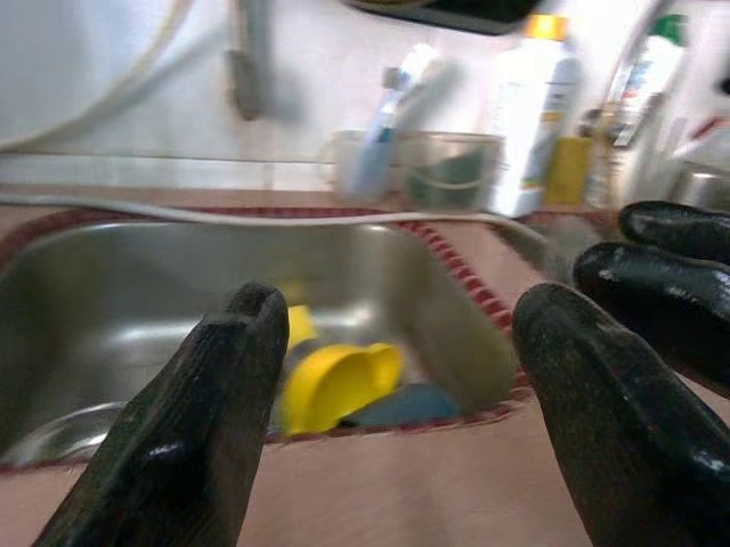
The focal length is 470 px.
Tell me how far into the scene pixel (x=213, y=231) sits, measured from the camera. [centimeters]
It's roughly 49.9 cm from the lens.
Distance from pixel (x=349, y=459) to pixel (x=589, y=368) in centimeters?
Roughly 18.3 cm.
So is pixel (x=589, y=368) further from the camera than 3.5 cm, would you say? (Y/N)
Y
